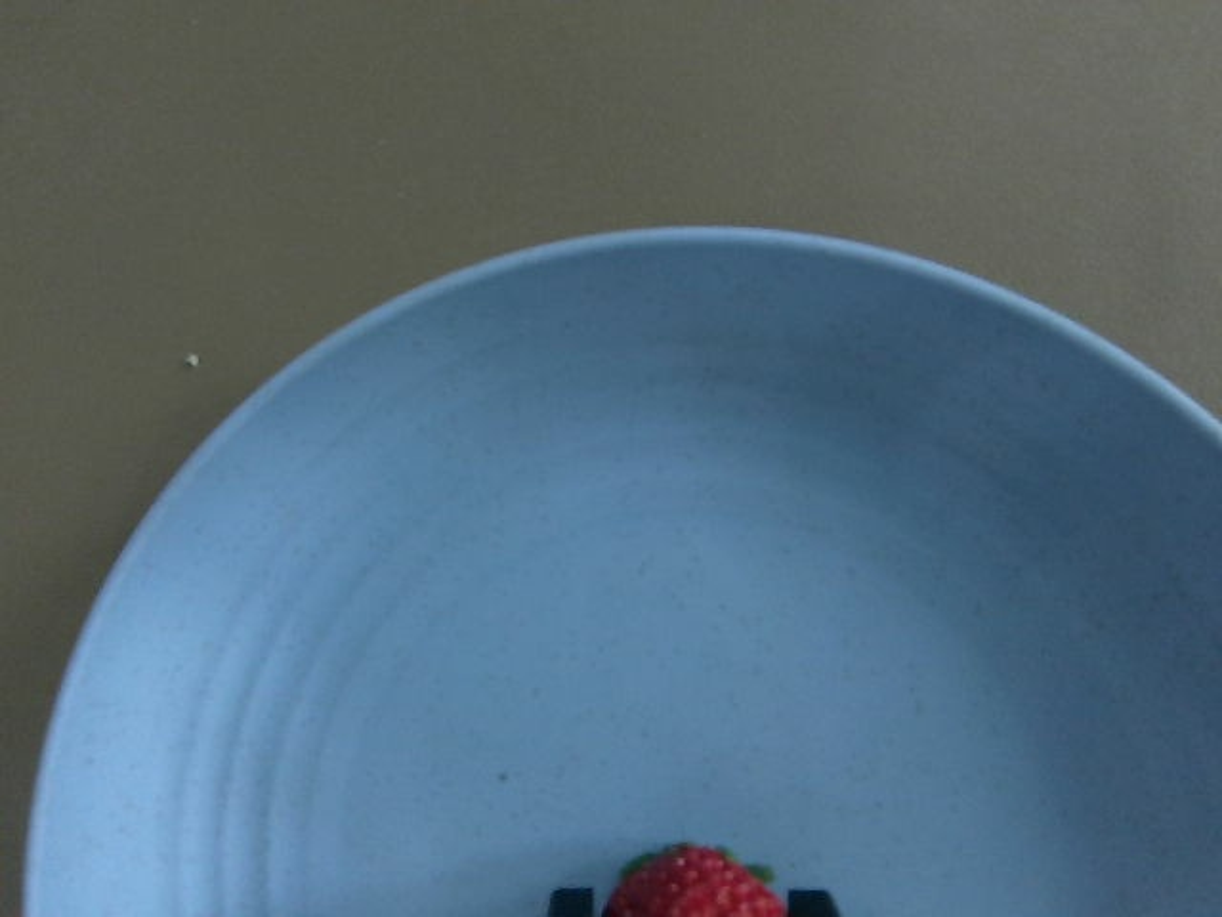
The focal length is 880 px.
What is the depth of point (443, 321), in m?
0.146
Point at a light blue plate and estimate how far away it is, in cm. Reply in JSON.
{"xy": [787, 549], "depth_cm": 15.9}
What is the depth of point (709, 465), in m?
0.161
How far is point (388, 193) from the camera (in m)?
0.181
